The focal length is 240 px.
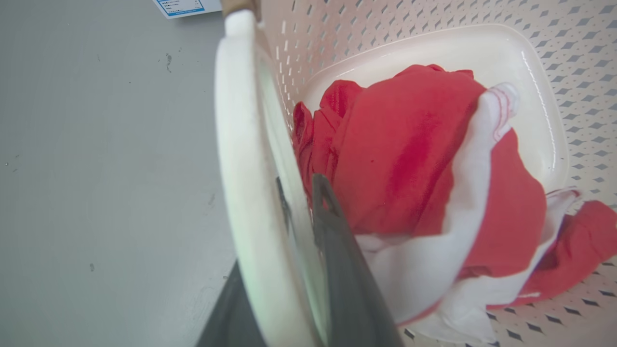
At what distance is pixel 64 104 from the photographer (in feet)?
1.515

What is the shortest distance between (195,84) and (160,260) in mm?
341

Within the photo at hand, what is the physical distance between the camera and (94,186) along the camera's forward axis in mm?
439

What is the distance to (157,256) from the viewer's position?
420mm

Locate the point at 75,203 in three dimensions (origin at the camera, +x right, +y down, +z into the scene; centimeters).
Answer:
(-44.8, 7.4, 43.5)

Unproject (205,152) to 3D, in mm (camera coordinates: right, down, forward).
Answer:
(-195, -26, 447)

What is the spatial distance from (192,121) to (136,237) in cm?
23.8

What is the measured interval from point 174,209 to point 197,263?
0.352 ft

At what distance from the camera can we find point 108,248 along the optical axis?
0.423m

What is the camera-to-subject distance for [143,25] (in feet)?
1.581

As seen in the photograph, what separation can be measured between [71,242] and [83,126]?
227 millimetres

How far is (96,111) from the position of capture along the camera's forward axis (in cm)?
46.0

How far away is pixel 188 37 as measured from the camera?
0.478 metres

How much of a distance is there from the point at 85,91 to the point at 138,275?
1.273ft

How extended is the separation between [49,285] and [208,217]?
33.9cm

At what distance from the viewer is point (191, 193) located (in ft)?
1.430

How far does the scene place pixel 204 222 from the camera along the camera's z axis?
428 mm

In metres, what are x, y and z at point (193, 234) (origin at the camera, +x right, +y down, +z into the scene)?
(-0.209, 0.126, 0.425)
